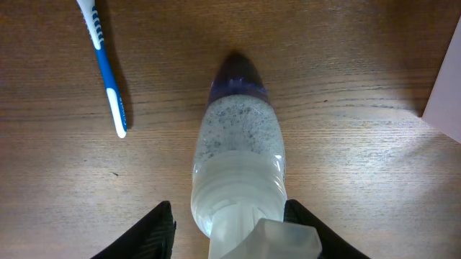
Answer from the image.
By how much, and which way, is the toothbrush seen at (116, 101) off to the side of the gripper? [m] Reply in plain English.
In the left-right direction, the toothbrush seen at (116, 101) is displaced from the claw by 0.097 meters left.
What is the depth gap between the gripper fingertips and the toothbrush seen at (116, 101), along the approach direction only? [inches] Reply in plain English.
Along the gripper's pointing direction, the toothbrush seen at (116, 101) lies ahead of the fingertips by 4.6 inches.
